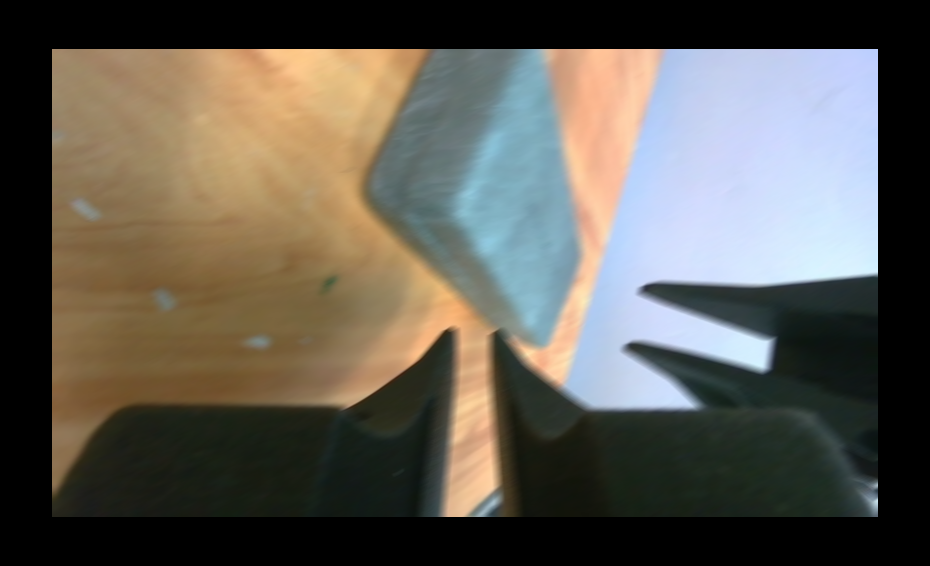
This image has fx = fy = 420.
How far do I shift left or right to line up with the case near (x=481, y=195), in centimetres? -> 0.3 cm right
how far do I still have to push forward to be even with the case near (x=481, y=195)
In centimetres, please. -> ~1.2 cm
